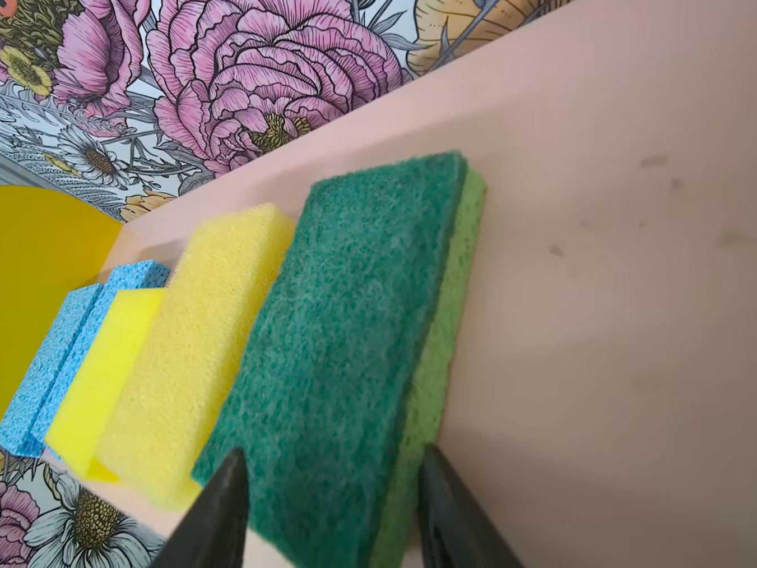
What's the camera depth reading for the dark green sponge near <346, 314>, in centimetres?
Answer:
Approximately 11.0 centimeters.
Sideways move to line up with the dark green sponge near <346, 314>, please. Measure in centimetres.
Answer:
0.5 centimeters to the right.
